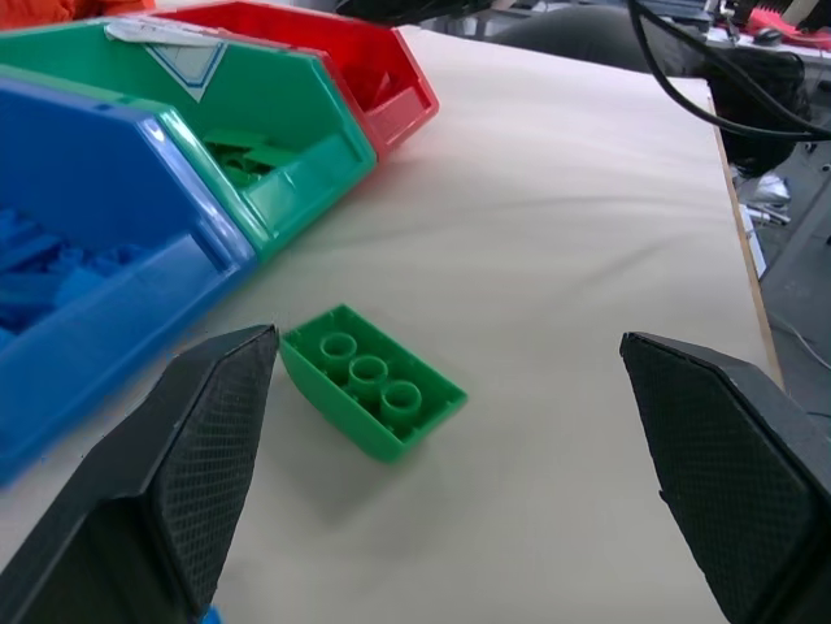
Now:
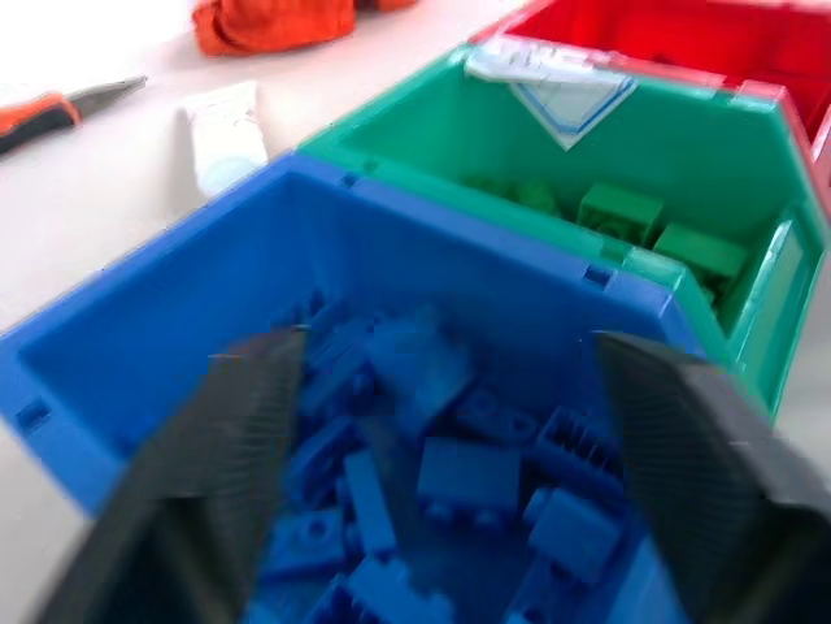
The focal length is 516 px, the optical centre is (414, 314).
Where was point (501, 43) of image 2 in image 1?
[139, 18]
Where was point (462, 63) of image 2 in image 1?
[103, 26]
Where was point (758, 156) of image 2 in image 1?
[312, 94]
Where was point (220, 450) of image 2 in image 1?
on the gripper
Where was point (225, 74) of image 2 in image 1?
out of view
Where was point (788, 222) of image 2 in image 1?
[334, 138]
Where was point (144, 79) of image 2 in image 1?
out of view
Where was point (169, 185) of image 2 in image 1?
out of view
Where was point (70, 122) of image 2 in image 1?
out of view
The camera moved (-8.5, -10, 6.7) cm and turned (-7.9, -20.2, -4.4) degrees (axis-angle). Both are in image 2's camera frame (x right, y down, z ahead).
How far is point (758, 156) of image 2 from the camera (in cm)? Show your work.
Same point in image 1: (312, 94)
Lens distortion: small
Corrected for the turn = (312, 94) rotated by (7.9, 20.2, 4.4) degrees = (517, 3)
Parallax in x = 517 − 758 = -241 px
Pixels from centre = 517 − 414 = 103 px
Depth = (focal length × move right − pixels from centre × move ahead) ÷ parallax = (516 × (-8.5) − 103 × 6.7) ÷ (-241) = (-4386 − 690.1) ÷ (-241) = -5076.1 ÷ (-241) = 21.1 cm
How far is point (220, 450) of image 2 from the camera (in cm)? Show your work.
Same point in image 1: it moves with the camera, so can't triangulate
Depth ≈ 6.2 cm
